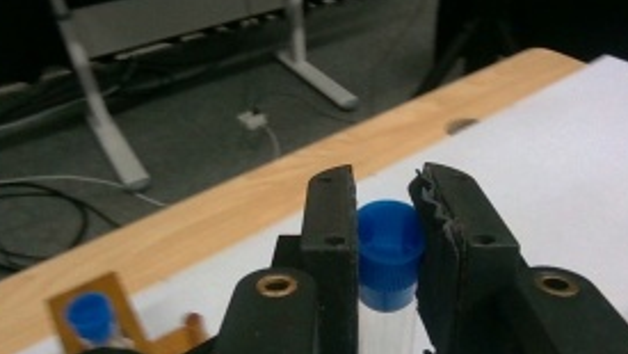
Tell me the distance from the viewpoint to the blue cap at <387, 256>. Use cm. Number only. 9
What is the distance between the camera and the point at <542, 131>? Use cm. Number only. 50
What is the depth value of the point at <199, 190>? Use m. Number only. 1.41
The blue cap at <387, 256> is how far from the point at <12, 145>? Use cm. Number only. 184
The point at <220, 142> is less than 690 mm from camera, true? no
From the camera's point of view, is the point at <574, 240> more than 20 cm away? yes
